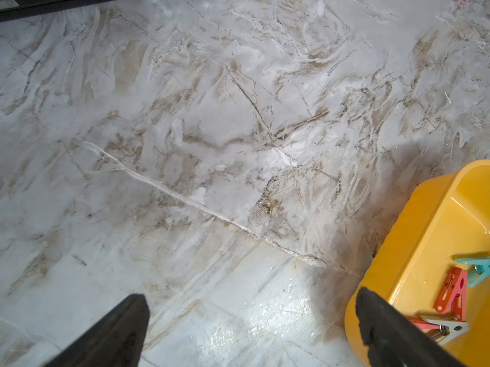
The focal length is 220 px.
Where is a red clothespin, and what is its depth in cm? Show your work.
Location: (452, 297)
Edge pixels: (450, 310), (465, 270)
Size in the image = √((465 − 450)² + (310 − 270)²) = 43 px
Actual size ≈ 4.9 cm
Depth = focal length × actual size ÷ size in the image = 220 × 4.9 ÷ 43 = 25.1 cm
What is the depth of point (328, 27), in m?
0.292
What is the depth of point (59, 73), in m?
0.239
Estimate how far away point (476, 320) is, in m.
0.260
